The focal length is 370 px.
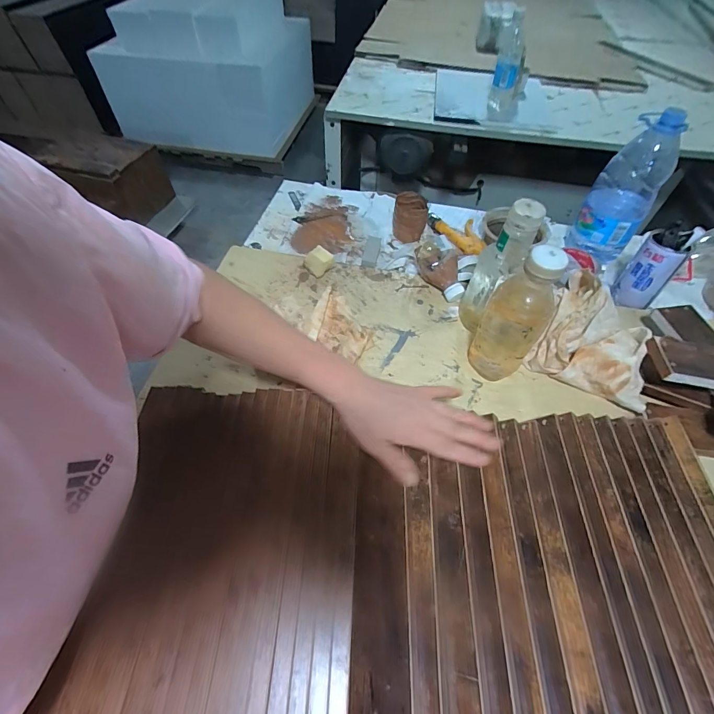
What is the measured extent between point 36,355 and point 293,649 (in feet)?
0.975

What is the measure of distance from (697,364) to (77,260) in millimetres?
659

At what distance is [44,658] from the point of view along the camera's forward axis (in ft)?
0.777

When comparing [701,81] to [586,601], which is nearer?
[586,601]

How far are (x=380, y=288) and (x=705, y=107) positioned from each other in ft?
4.251

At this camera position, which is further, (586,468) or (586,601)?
(586,468)

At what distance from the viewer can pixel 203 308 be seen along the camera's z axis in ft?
1.193

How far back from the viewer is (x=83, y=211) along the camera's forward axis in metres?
0.240

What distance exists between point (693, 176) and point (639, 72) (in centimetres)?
39.3

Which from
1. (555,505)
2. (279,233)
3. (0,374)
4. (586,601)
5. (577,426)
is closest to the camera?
(0,374)

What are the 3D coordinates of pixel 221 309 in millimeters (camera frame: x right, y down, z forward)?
(-134, -47, 366)

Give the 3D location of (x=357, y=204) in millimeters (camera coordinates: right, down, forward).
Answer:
(1, -337, 817)

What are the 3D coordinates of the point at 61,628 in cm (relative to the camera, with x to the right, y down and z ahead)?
(-19.9, 18.3, 25.0)

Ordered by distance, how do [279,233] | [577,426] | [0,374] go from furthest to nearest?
1. [279,233]
2. [577,426]
3. [0,374]

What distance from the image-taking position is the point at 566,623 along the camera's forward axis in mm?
342

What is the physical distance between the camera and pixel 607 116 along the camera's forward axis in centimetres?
111.6

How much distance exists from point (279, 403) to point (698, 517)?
47.3cm

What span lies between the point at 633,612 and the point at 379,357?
0.392 m

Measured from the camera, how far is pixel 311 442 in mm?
416

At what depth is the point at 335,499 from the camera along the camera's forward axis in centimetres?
37.2

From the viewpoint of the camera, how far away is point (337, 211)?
804 millimetres

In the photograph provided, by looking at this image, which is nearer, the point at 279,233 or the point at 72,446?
the point at 72,446

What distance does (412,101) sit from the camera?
1130 millimetres
